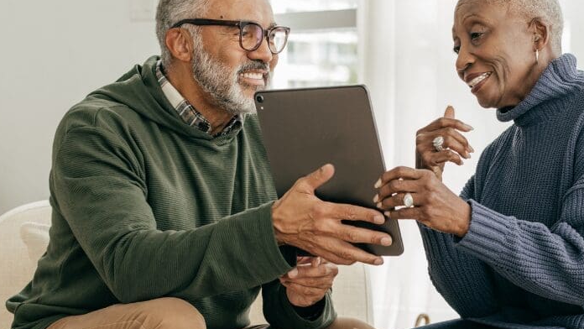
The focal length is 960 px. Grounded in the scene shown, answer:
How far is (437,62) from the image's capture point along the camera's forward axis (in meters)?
3.19

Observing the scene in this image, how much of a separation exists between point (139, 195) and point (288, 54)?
2360 mm

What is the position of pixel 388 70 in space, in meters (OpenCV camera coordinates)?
(0.33, -0.32, 3.26)

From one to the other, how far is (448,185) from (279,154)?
1.78 m

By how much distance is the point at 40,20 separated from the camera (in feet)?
12.4

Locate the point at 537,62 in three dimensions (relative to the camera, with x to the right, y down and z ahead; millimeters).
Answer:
(442, -184, 1703)

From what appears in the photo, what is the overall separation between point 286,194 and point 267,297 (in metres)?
0.44

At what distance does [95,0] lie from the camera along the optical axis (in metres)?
3.74

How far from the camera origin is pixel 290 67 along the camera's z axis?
3.90 metres

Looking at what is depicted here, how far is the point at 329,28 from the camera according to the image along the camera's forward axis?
149 inches

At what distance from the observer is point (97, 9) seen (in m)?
3.73

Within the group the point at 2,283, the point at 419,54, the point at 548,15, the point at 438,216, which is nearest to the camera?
the point at 438,216

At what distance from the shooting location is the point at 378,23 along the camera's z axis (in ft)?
10.8

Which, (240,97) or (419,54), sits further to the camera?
(419,54)

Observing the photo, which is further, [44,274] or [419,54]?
[419,54]

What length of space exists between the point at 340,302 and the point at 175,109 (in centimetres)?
58

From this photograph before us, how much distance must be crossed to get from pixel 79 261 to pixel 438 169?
0.67 meters

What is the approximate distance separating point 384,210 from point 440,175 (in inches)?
12.8

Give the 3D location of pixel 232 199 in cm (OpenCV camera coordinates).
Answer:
(-11, 7, 188)

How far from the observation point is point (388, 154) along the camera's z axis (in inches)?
128

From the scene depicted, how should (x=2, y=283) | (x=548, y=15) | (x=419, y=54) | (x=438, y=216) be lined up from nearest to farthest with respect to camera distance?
(x=438, y=216)
(x=548, y=15)
(x=2, y=283)
(x=419, y=54)

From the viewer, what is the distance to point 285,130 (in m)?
1.51

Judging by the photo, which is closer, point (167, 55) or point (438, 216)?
point (438, 216)
